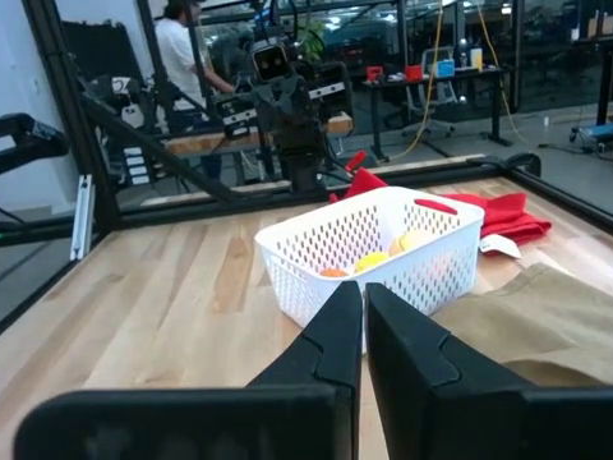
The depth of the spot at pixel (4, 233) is 78 cm.
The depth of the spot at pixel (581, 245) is 48 cm.
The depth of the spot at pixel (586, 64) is 389 cm.
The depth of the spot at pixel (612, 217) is 50 cm.
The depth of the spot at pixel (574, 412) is 3 cm.
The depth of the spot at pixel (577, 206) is 56 cm.
